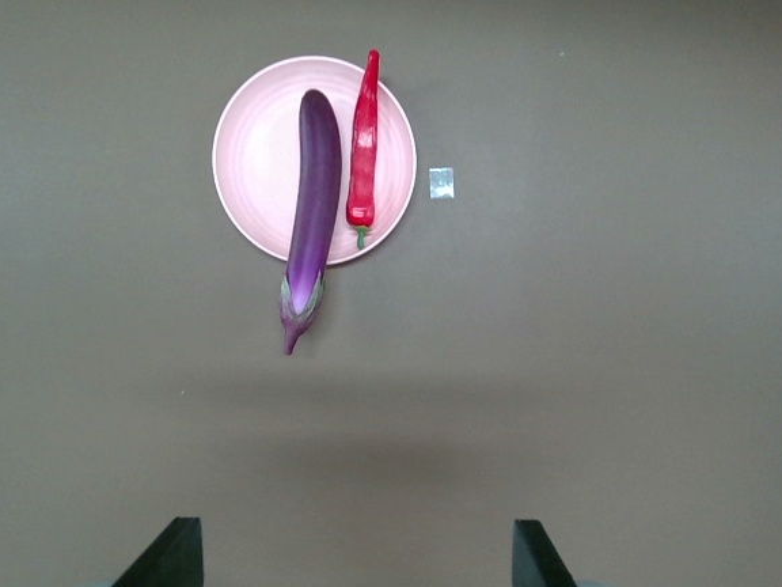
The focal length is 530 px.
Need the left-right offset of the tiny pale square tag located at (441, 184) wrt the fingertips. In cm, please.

right by 6.0cm

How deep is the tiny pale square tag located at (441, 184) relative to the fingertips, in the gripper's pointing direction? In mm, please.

392mm

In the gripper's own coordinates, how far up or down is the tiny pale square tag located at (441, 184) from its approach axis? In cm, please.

up by 18.0cm

